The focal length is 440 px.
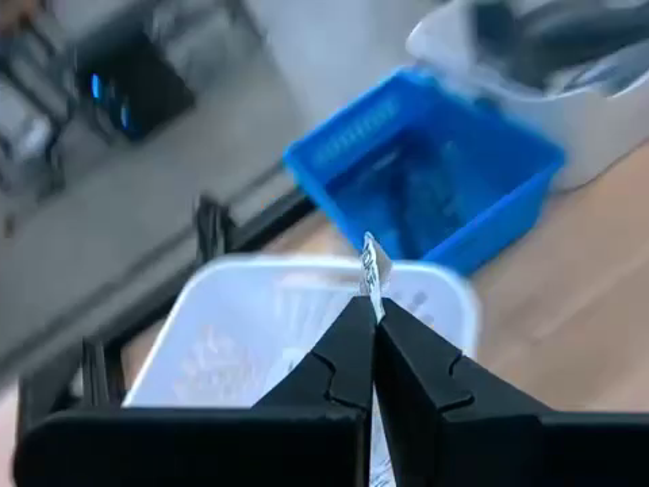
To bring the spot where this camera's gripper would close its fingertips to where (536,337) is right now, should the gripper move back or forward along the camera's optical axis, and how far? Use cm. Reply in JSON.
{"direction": "forward", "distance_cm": 11.7}

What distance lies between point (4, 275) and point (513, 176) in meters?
2.791

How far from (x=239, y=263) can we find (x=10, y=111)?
380.9cm

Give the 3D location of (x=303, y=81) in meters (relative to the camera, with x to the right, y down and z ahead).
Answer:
(-0.108, -0.840, 2.281)

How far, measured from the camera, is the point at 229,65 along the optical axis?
2.771m

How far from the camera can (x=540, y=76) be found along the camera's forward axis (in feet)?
0.812

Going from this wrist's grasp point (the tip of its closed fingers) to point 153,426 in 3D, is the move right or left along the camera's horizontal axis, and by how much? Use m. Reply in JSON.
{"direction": "left", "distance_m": 0.025}

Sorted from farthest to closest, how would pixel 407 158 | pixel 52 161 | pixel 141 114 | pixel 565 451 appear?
pixel 52 161, pixel 141 114, pixel 407 158, pixel 565 451

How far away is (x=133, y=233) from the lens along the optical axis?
6.809ft

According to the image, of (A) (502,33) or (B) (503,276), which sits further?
(B) (503,276)

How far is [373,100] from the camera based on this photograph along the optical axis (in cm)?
31.7

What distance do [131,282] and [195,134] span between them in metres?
0.946

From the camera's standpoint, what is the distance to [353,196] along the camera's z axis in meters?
0.335

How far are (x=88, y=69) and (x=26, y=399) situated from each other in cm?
241.8

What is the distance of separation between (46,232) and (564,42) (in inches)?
108.36

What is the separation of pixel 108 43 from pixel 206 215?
234.0cm

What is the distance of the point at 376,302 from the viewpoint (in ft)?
0.330

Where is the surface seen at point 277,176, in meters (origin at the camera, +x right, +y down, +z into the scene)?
(-0.198, -0.286, 1.877)

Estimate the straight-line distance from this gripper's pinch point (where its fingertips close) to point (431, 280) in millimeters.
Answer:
75

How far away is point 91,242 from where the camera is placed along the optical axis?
2.181 metres

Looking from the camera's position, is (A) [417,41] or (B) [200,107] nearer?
(A) [417,41]

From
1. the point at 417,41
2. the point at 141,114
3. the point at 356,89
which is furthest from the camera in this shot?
the point at 141,114

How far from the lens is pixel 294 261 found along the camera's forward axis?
0.207 metres

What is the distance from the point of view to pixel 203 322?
23.2 cm

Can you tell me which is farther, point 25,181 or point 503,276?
point 25,181

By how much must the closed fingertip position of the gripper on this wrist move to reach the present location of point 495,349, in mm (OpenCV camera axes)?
(80, 37, 122)

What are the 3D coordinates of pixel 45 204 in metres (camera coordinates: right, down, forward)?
(-1.705, -0.236, 2.672)
